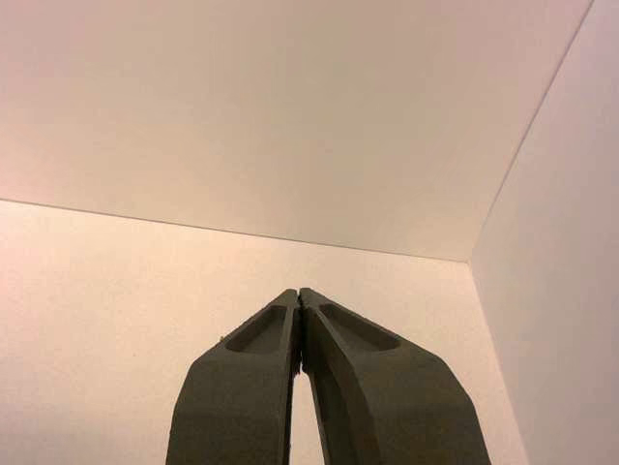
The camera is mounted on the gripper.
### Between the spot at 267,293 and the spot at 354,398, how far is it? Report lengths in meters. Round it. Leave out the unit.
0.53

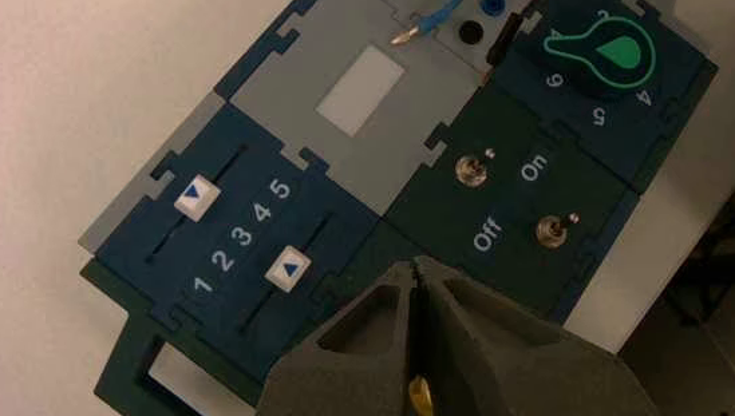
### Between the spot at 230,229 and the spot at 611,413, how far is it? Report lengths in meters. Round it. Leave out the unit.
0.24

